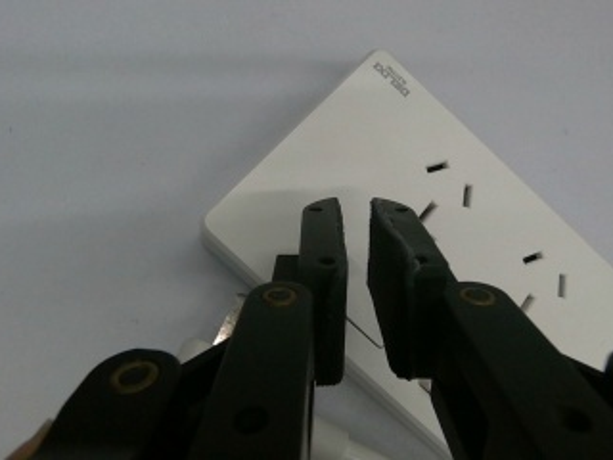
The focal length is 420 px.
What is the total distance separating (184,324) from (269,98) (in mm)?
83

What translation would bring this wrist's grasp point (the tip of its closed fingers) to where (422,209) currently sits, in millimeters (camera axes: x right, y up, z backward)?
(21, 14, -16)

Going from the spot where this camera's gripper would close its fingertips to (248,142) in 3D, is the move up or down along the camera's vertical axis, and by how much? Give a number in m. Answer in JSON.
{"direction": "up", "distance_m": 0.038}

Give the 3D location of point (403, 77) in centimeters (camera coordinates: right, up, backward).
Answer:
(3.2, 5.0, -13.5)

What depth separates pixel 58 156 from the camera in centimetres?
13.5

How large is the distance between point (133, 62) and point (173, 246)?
0.07 meters

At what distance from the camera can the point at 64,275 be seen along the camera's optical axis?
0.13 meters

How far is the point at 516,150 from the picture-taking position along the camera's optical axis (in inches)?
6.57

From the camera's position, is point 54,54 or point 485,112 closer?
point 54,54

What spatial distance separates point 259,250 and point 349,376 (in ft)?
0.18

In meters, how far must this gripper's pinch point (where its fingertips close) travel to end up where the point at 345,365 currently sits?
0.03

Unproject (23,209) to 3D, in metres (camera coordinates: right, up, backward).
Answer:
(-0.086, 0.006, -0.131)

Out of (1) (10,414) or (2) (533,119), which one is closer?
(1) (10,414)

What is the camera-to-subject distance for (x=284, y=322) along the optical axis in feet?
0.22

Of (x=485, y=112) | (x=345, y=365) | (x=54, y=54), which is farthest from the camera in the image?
(x=485, y=112)

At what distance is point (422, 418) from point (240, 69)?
0.426ft

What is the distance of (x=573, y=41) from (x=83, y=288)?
8.78 inches

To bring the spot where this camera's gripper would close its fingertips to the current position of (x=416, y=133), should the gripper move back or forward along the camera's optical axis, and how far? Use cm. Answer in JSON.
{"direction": "forward", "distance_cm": 2.0}

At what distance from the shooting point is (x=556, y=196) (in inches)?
6.55

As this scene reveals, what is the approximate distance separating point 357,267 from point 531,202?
71 millimetres

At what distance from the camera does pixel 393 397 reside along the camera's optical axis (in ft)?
0.38

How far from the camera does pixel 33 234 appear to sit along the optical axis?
13.0 cm

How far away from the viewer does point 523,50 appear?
176 millimetres

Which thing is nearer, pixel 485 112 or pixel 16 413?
pixel 16 413

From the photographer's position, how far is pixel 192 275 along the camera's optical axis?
0.446 ft

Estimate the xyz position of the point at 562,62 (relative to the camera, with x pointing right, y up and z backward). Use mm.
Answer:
(115, 75, -179)

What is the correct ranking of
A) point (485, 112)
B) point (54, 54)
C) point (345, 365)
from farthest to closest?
point (485, 112), point (54, 54), point (345, 365)
